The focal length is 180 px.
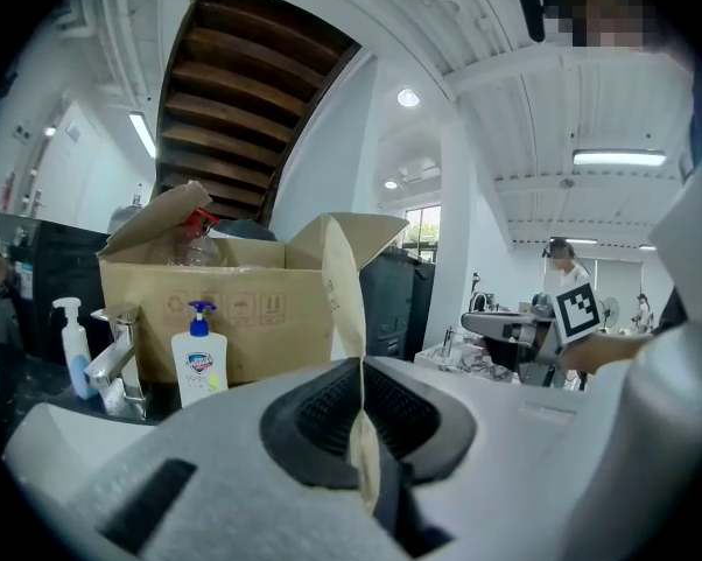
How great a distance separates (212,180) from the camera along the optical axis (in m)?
1.421

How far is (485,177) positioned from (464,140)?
1104mm

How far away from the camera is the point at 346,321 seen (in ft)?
0.391

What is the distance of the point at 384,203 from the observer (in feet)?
18.990

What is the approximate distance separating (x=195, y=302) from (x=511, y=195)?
358.3 centimetres

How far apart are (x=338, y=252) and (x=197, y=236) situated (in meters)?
0.647

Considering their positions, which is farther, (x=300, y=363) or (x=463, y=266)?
(x=463, y=266)

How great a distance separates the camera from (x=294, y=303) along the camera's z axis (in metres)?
0.360

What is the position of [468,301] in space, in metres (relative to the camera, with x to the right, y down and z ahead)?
(0.865, 0.161, 1.155)

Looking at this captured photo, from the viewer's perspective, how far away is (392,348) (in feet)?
3.622

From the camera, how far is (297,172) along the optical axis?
146.6 centimetres

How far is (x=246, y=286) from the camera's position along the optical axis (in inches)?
11.66

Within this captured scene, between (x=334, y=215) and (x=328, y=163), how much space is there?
1.514ft

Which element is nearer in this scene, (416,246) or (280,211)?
(280,211)

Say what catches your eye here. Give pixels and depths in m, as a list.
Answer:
- strip (345, 304): 0.120 m

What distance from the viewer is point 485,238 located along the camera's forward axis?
4647mm

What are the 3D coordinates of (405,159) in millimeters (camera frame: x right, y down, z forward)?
(1446, -3255, 4021)

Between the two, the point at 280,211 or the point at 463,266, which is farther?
the point at 280,211
